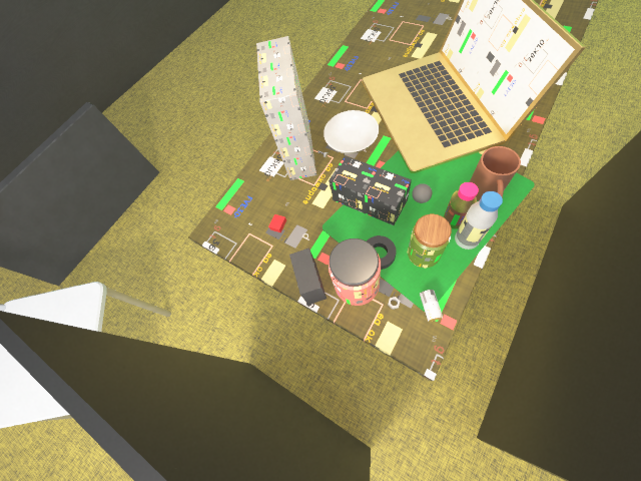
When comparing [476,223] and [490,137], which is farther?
[490,137]

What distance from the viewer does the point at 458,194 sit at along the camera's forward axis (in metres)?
0.558

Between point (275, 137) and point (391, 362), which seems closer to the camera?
point (275, 137)

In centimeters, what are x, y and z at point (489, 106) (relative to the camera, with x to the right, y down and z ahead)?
(38.0, -30.1, 71.4)

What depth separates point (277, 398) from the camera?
1064 millimetres

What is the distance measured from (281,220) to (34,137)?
2347 millimetres

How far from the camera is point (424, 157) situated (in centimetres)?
70.1

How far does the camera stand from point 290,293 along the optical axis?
24.77 inches

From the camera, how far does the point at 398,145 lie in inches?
28.57

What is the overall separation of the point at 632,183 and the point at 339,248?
1.035 m

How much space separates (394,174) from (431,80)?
13.79 inches

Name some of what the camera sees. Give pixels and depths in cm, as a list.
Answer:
- jar (429, 241): 51.6 cm
- mug (498, 164): 63.0 cm
- laptop (473, 82): 74.5 cm
- box (370, 189): 61.2 cm

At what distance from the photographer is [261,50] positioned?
0.600 meters

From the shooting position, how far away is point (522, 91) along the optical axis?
63.1 centimetres

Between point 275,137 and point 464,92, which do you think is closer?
point 275,137

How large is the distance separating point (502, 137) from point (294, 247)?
0.511 m

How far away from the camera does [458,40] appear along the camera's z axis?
0.765m

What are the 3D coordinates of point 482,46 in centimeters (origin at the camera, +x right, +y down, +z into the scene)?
(35.8, -42.9, 70.2)
